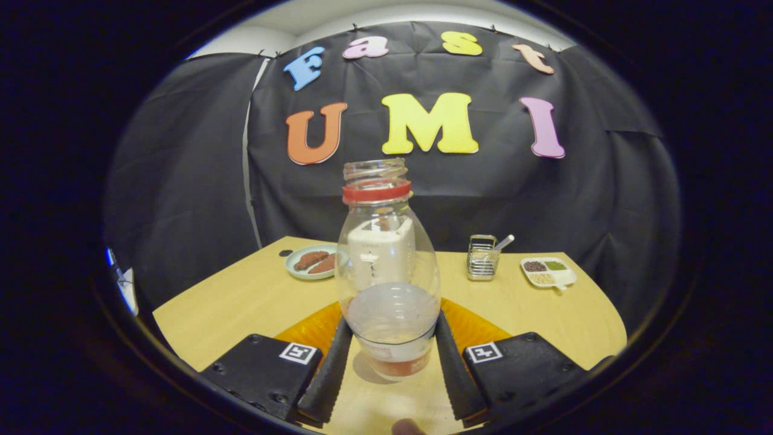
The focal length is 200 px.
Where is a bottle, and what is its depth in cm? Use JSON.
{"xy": [388, 277], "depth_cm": 9.1}
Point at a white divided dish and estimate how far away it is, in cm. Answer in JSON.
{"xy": [546, 278], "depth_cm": 37.3}
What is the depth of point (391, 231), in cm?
9.1
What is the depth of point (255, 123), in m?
0.785
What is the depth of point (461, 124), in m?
0.577
